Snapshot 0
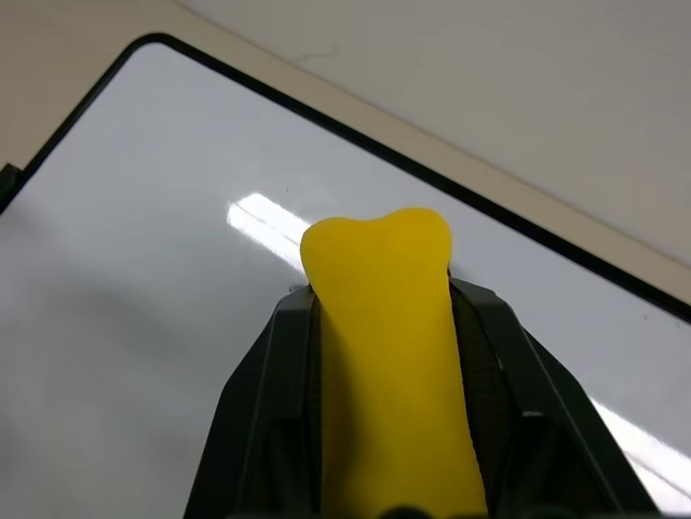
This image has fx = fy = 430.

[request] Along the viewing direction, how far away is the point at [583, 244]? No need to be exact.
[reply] The image puts the point at [583, 244] at a depth of 12 centimetres.
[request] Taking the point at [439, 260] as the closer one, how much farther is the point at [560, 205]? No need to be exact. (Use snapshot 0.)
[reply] Seen from the camera, the point at [560, 205] lies further off than the point at [439, 260] by about 3 centimetres.
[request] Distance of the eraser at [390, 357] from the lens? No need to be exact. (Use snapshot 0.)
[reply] Relative to the camera, the eraser at [390, 357] sits at a depth of 9 centimetres.
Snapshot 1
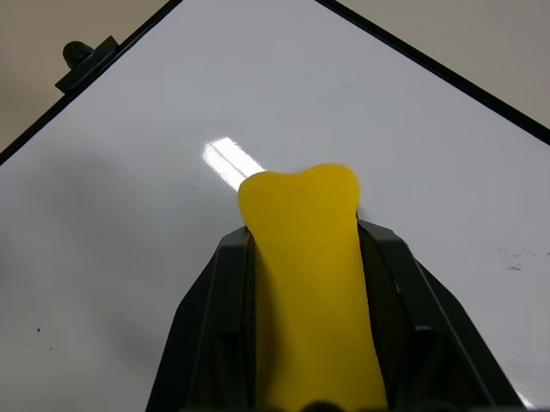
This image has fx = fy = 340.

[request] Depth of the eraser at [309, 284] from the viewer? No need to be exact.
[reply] By my estimate, the eraser at [309, 284] is 8 centimetres from the camera.
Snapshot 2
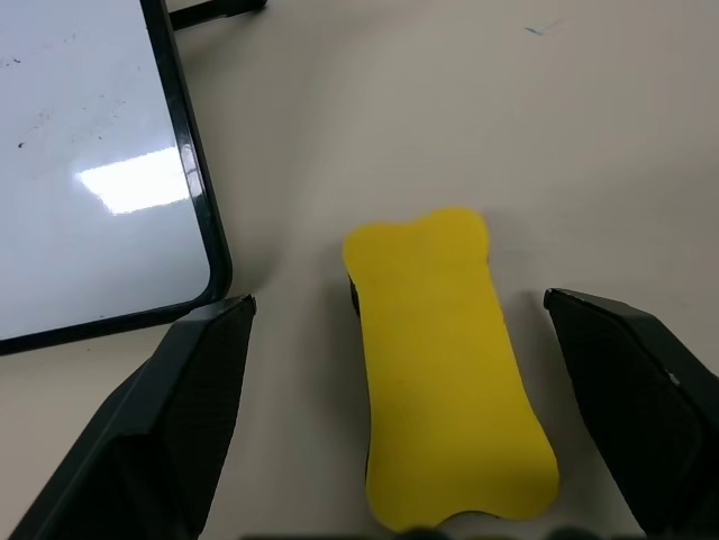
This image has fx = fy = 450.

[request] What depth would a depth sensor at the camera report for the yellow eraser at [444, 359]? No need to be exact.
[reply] In this image, the depth of the yellow eraser at [444, 359] is roughly 9 centimetres.
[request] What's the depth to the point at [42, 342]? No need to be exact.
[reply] The point at [42, 342] is at a depth of 10 centimetres.
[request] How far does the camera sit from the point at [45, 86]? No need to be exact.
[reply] Relative to the camera, the point at [45, 86] sits at a depth of 10 centimetres.
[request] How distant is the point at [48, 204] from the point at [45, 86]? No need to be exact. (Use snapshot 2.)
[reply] Measured in 3D, the distance from the point at [45, 86] to the point at [48, 204] is 3 centimetres.
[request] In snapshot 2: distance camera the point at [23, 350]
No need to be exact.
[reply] Relative to the camera, the point at [23, 350] sits at a depth of 10 centimetres.
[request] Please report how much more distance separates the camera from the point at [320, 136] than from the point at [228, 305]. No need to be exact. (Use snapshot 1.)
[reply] Along the viewing axis, the point at [320, 136] lies beyond the point at [228, 305] by 6 centimetres.
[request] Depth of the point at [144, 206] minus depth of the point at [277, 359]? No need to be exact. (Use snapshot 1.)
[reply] The additional distance from the camera to the point at [144, 206], beyond the point at [277, 359], is 4 centimetres.
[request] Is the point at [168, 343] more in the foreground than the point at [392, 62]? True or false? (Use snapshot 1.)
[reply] true
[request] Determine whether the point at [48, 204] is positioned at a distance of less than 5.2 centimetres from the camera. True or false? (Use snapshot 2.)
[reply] false
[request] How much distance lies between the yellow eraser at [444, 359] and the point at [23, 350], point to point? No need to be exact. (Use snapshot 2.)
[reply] The actual distance between the yellow eraser at [444, 359] and the point at [23, 350] is close to 10 centimetres.
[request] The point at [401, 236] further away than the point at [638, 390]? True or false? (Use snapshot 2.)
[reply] true
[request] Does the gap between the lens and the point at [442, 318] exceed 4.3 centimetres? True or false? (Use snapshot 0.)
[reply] true
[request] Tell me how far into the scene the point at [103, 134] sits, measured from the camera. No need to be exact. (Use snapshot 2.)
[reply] From where the picture was taken, the point at [103, 134] is about 10 centimetres away.
